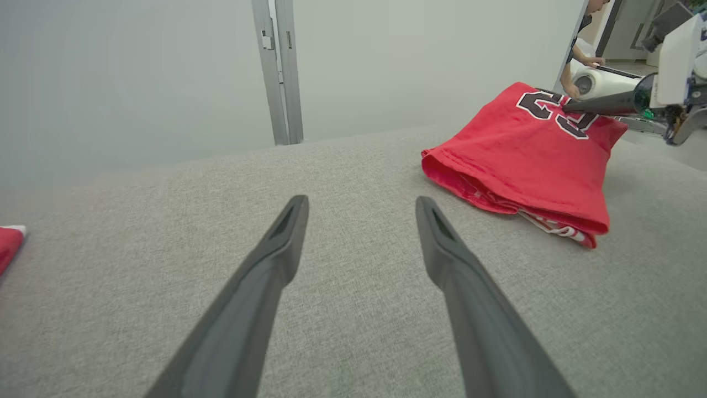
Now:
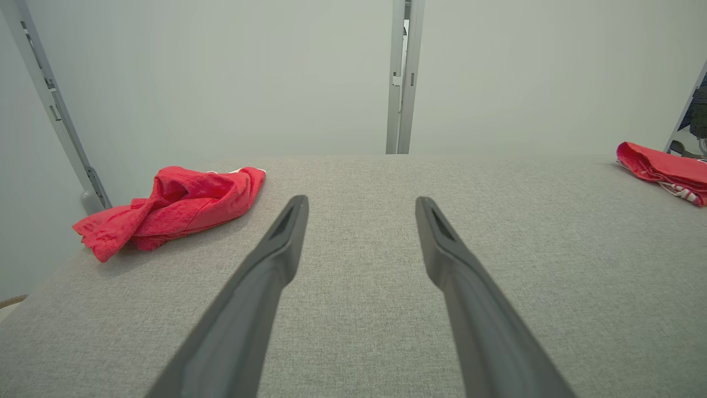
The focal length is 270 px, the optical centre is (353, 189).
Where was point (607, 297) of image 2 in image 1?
[590, 367]
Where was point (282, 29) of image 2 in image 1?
out of view
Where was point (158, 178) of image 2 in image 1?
out of view
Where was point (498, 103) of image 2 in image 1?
[395, 64]
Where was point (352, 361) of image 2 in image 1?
out of view
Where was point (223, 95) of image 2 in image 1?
[0, 86]
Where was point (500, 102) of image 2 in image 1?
[397, 64]
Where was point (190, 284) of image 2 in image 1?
out of view
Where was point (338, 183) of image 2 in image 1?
[163, 226]
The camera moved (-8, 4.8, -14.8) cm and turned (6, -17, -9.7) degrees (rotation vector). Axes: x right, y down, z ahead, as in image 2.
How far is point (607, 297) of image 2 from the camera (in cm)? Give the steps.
Match in image 1: (590, 367)
Lens distortion: too large to triangulate
Depth ≈ 24.6 cm
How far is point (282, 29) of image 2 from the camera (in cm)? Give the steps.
Match in image 1: out of view, so can't triangulate
Depth ≈ 71.7 cm
